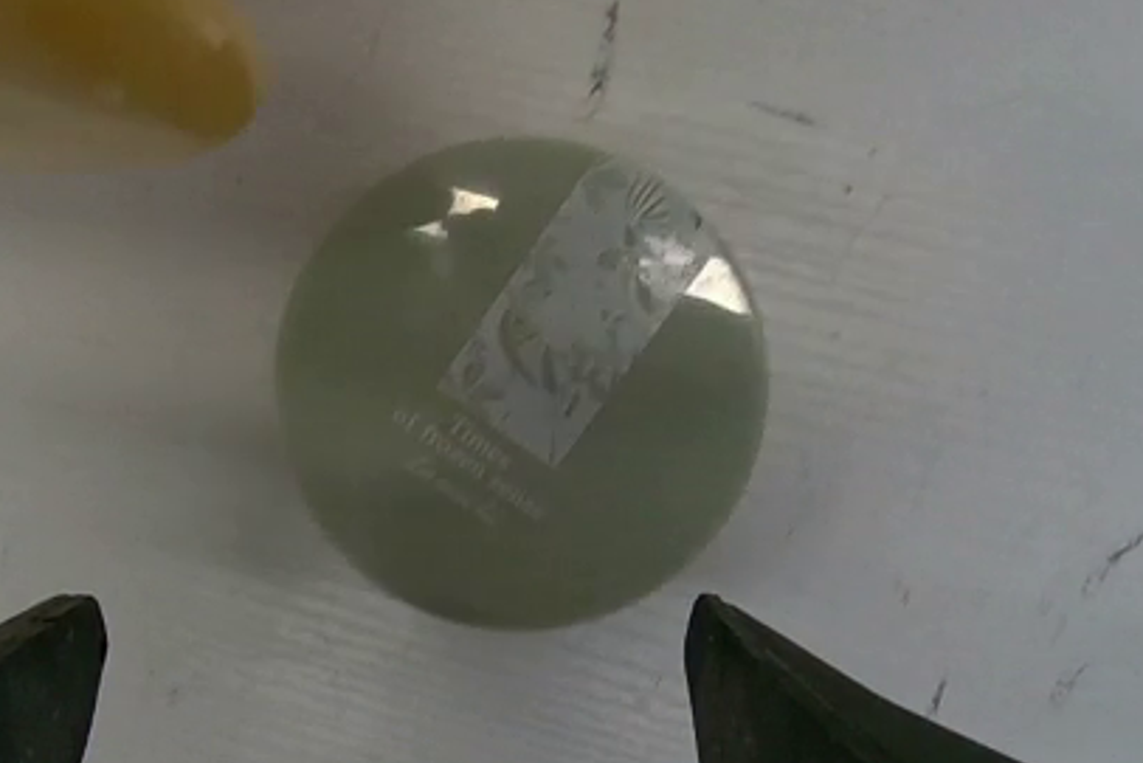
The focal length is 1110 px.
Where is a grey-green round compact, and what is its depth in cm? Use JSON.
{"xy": [527, 364], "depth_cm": 16.6}
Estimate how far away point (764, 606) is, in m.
0.201
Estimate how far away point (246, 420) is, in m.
0.201
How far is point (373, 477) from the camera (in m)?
0.172
